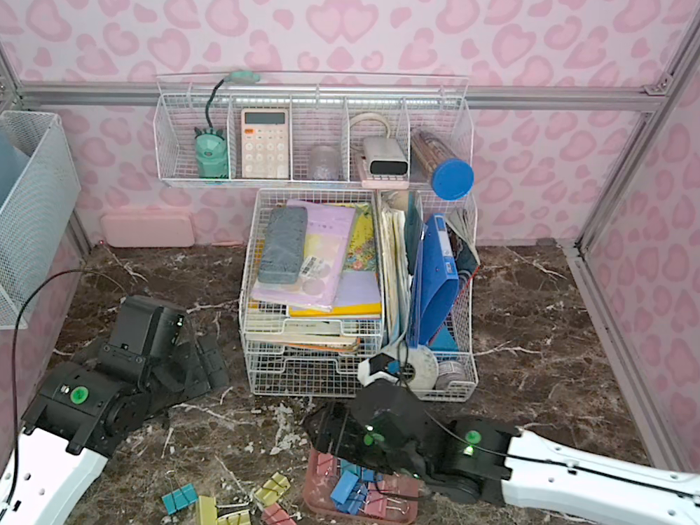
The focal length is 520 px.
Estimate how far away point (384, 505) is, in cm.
84.1
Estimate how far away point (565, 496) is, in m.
0.486
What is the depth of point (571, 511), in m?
0.497
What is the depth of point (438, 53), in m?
0.937
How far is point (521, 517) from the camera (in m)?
0.843
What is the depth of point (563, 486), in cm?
48.4
